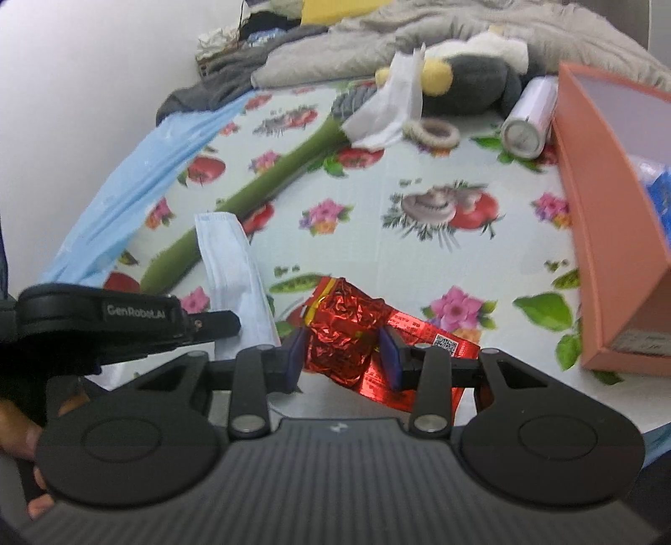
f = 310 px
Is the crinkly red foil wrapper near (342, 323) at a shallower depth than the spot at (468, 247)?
Yes

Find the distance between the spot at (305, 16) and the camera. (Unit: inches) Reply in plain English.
Measured from the camera, the spot at (305, 16) is 52.5 in away.

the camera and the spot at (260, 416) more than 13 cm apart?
No

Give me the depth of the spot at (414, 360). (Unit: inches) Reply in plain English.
The camera is separated from the spot at (414, 360) by 3.8 in.

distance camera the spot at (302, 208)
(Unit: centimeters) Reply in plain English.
In camera coordinates, the spot at (302, 208) has a depth of 35.6 cm.

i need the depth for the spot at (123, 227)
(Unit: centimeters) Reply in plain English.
The spot at (123, 227) sits 43.4 cm from the camera.

